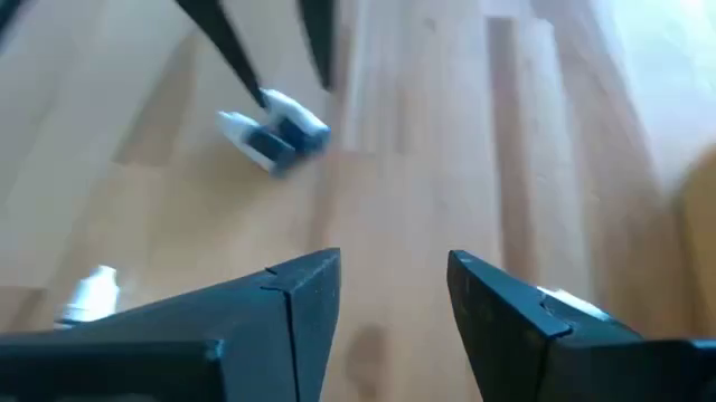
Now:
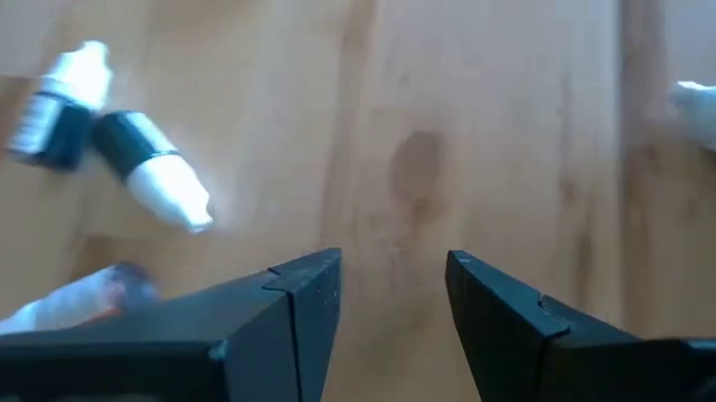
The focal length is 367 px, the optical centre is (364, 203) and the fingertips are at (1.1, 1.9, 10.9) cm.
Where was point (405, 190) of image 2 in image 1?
[357, 376]
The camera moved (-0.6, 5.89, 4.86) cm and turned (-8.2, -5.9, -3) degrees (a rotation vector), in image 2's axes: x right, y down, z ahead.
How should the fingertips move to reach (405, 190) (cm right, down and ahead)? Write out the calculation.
In image 1: (357, 376)
Lens distortion: small
With the camera's turn undone = (357, 376) rotated by (8.2, 5.9, 3) degrees = (387, 316)
Disparity in y = 316 - 190 = 126 px
Pixels from centre = 316 - 203 = 113 px
Depth = (focal length * move down - pixels from centre * move ahead) / disparity = (367 * 5.89 - 113 * 4.86) / 126 = (2161.63 - 549.18) / 126 = 1612.45 / 126 = 12.8 cm
Right of the camera = (x - centre x) * depth / focal length = (405 - 364) * 12.8 / 367 = 1.4 cm
Down from the camera = (y - centre y) * depth / focal length = (190 - 203) * 12.8 / 367 = -0.5 cm
From the fingertips = (right, down, depth) - fingertips = (1.4, -0.5, 12.8) - (1.1, 1.9, 10.9) = (0.3, -2.4, 1.9) cm
Is that point where the fingertips would close? no
